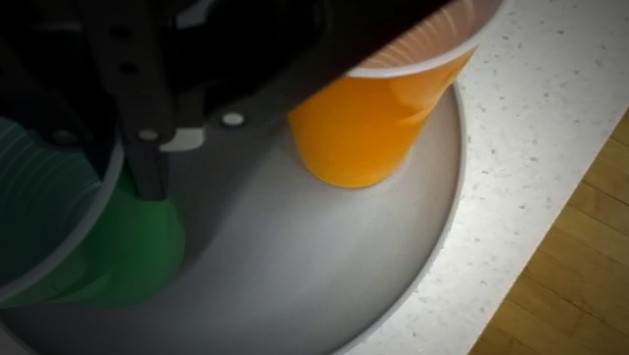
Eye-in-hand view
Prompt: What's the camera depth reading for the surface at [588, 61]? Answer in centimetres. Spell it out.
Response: thirty-three centimetres

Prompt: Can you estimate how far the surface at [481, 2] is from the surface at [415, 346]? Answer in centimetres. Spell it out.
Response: fourteen centimetres

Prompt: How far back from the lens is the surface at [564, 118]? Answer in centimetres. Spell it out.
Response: thirty-two centimetres

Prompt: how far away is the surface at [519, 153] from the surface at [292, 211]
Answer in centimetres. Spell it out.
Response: twelve centimetres

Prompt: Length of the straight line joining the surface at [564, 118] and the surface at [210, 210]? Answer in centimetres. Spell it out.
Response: eighteen centimetres

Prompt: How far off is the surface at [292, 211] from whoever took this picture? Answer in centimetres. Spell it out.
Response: twenty-nine centimetres

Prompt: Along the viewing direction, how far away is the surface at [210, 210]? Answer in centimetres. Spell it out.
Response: thirty centimetres

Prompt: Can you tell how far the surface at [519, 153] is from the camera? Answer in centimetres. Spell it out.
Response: thirty-one centimetres

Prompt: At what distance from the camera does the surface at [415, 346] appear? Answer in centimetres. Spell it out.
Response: twenty-seven centimetres

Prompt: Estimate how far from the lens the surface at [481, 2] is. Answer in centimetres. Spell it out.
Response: twenty-two centimetres

